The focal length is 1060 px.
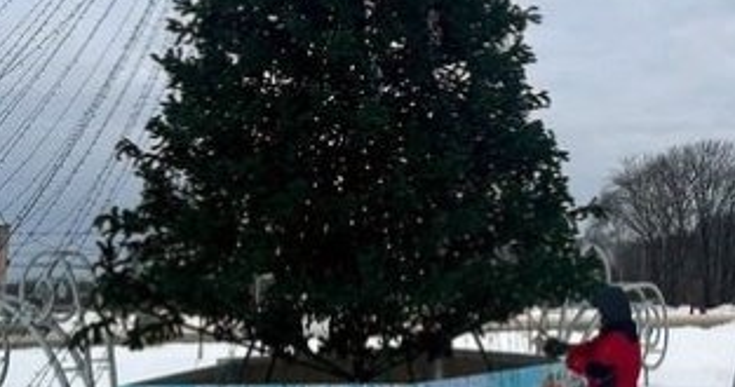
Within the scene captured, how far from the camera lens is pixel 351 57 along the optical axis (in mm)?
9548

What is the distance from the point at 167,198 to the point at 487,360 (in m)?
3.81

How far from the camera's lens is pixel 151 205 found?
33.2ft

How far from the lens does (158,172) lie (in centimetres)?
1022

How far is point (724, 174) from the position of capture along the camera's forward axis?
65638 mm

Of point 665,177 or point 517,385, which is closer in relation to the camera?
point 517,385

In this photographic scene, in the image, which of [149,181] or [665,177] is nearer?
[149,181]

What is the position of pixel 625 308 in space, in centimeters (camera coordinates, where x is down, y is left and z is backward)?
(91, -202, -820)

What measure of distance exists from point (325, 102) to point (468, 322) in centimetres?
250

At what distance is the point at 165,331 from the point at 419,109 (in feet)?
10.1

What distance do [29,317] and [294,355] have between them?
5.80 metres

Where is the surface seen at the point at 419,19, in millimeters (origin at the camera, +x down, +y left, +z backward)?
(-1673, -497, -10124)

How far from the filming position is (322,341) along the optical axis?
10.3m

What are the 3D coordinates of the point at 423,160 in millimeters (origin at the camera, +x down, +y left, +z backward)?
(-297, -510, -9506)

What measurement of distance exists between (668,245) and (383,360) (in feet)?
195

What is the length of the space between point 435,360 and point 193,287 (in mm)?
2865

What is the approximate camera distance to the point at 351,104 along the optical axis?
965 centimetres

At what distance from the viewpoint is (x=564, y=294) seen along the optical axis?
9783 mm

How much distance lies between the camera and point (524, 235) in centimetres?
992

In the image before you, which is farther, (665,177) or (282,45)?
(665,177)

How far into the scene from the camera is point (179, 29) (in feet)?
33.4
